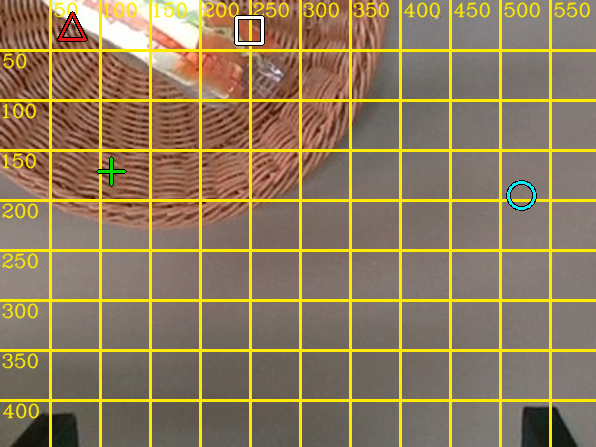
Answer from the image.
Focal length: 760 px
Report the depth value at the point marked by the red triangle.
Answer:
Around 0.501 m.
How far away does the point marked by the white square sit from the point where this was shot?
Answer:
I'd say 0.436 m.
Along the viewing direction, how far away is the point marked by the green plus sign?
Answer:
About 0.528 m.
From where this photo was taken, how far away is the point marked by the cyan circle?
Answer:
0.551 m.
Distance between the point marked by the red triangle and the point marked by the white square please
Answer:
About 0.139 m.
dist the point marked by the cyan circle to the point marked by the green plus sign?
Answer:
~0.295 m
